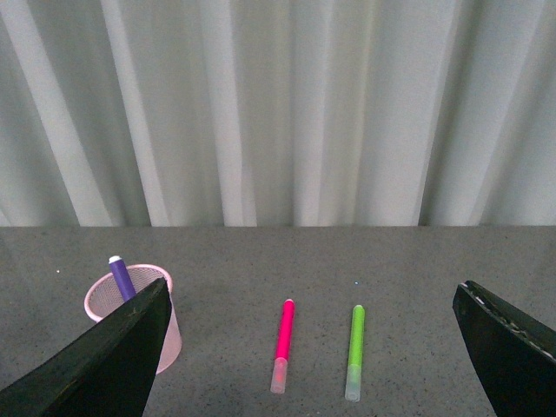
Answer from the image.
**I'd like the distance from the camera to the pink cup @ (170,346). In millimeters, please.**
395 mm.

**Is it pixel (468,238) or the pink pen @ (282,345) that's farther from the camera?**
Pixel (468,238), I'd say.

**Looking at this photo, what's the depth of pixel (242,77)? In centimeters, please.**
53.5 cm or so.

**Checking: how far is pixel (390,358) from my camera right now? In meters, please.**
0.407 m, roughly.

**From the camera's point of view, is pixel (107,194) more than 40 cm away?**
yes

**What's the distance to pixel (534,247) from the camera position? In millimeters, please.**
Roughly 594 mm.

